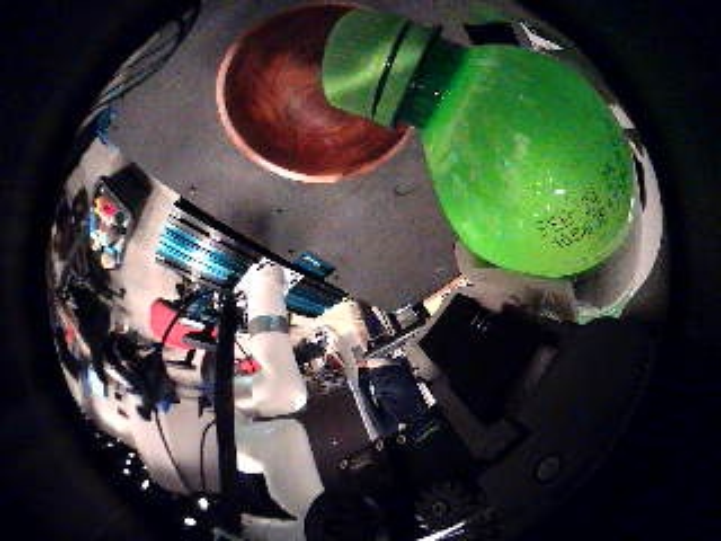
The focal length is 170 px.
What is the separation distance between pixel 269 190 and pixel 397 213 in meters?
0.241

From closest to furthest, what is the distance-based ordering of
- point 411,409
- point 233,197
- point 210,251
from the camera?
point 233,197 < point 210,251 < point 411,409

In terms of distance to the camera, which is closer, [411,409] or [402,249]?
[402,249]

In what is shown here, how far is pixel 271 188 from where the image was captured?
237mm

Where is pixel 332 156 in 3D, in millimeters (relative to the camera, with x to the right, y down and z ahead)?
(-30, -116, 163)

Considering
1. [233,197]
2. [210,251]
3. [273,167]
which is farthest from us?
[210,251]

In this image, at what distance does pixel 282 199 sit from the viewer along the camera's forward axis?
254mm

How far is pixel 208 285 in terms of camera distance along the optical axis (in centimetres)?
39.0

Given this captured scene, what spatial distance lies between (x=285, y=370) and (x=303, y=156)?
1.178ft

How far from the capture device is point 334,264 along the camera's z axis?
0.389 m

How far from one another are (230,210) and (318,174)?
7.56 inches

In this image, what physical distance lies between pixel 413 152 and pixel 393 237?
0.604 feet

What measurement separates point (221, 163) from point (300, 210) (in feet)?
0.486

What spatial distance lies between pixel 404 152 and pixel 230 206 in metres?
0.299

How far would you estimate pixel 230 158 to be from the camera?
7.26 inches

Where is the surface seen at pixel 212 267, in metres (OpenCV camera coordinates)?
(-0.378, 0.001, 0.359)

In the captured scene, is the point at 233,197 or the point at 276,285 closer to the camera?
the point at 233,197

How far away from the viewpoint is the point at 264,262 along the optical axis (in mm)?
407

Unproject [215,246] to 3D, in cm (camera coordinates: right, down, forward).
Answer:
(-33.4, -4.6, 32.3)

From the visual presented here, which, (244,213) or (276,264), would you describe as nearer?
(244,213)

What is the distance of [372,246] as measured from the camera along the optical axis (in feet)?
1.258

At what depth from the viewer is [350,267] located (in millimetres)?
409

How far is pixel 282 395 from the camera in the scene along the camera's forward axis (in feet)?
0.854
